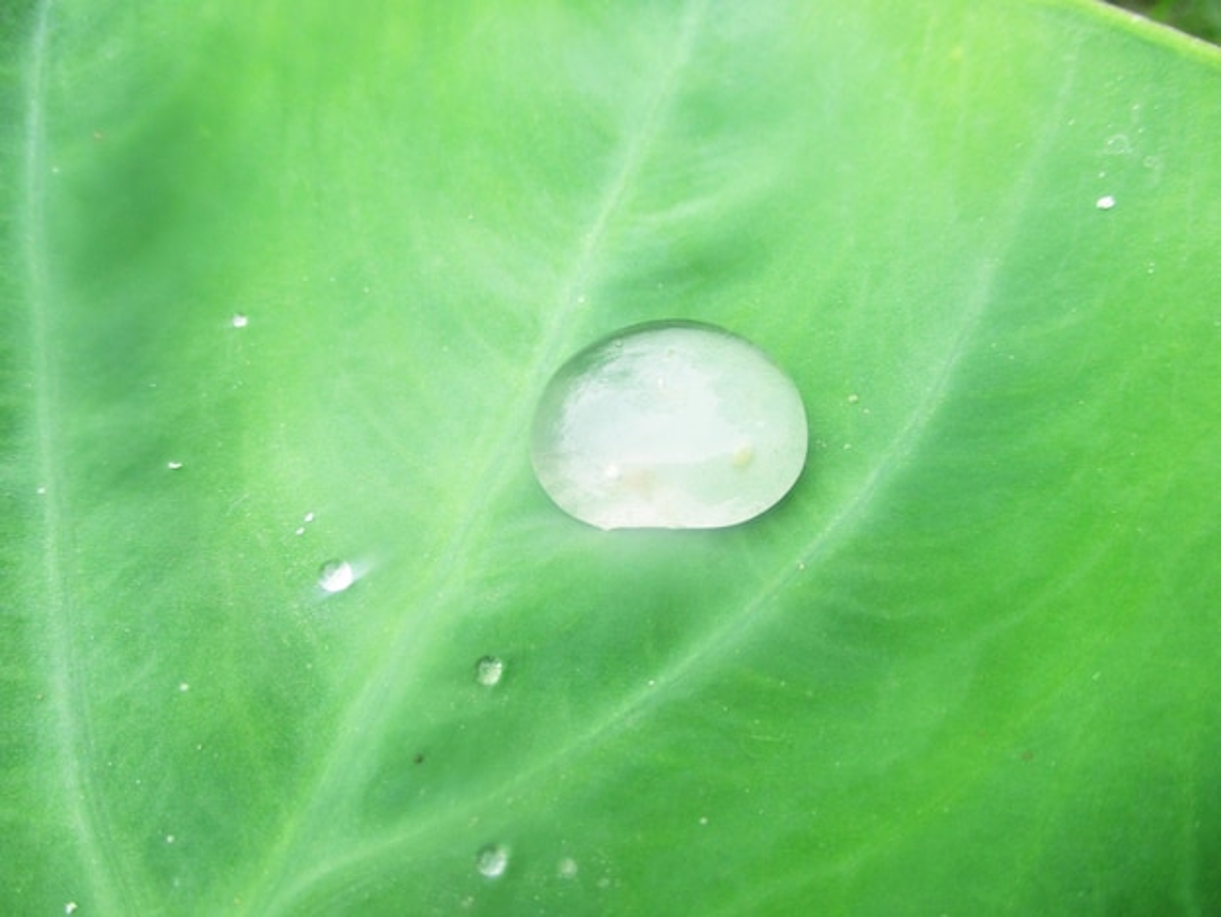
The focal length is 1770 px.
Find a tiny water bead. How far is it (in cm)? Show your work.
Location: (669, 430)
Opposite edges: (531, 438), (804, 422)
Size in pixels = √((804 - 531)² + (438 - 422)²) = 273 px
Actual size ≈ 1.3 cm
Depth = focal length · actual size / size in pixels = 1770 · 1.3 / 273 = 8.4 cm
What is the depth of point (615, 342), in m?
0.086
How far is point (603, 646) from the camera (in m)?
0.086
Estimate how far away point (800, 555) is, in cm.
8.6
